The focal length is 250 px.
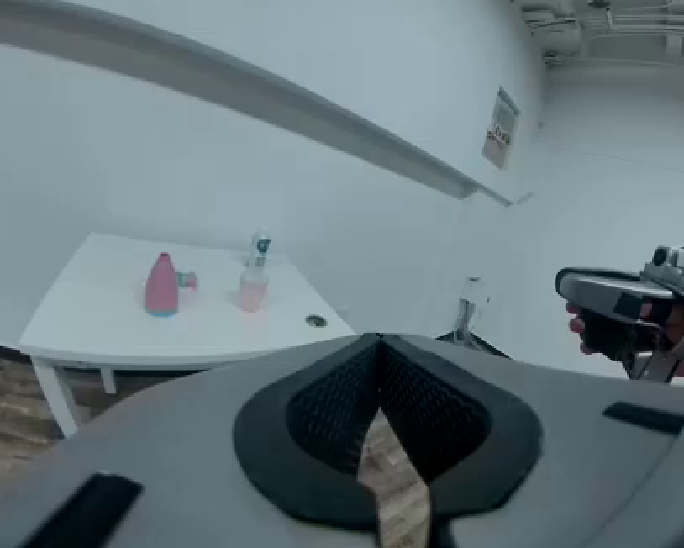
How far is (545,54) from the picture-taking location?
4.564ft

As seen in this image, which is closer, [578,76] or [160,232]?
[160,232]

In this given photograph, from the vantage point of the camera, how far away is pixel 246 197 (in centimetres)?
106.0

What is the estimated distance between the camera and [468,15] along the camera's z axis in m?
0.91

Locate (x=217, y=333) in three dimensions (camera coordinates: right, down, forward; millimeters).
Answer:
(-304, 154, 619)

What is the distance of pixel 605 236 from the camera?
1.42m

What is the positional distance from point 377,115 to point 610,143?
219.6 cm

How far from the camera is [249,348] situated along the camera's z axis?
617 millimetres

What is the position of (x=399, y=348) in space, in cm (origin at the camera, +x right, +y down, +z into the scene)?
(2.2, 3.0, 10.1)

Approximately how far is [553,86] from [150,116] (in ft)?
10.63

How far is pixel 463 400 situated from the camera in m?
0.07

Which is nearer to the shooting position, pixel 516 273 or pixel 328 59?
pixel 328 59

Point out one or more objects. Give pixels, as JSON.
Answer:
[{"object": "table", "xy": [93, 338]}]

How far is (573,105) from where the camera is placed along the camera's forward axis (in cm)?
143.9

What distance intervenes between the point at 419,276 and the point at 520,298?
1.06 meters

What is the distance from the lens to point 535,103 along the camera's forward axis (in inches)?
63.05

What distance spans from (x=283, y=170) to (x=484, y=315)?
2.26 m
